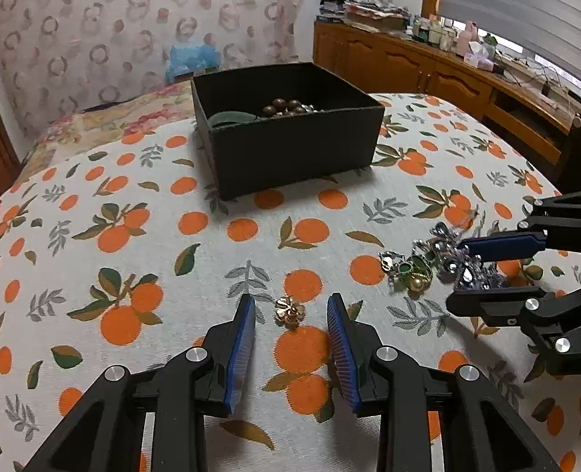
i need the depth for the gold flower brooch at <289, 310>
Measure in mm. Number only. 137
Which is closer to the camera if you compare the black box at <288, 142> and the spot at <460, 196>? black box at <288, 142>
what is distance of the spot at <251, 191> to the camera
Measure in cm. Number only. 19.4
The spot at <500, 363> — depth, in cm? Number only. 11.4
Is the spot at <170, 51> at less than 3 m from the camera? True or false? true
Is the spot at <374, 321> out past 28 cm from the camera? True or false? false
